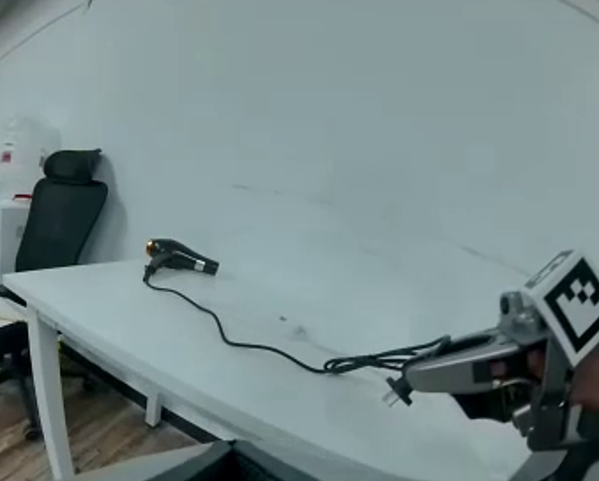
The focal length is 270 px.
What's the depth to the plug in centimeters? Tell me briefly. The plug sits about 22.9cm away.
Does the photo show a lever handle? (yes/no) no
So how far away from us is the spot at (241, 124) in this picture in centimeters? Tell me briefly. I'd say 89.8cm.
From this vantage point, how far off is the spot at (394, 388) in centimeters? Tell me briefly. The spot at (394, 388) sits about 23.4cm away.
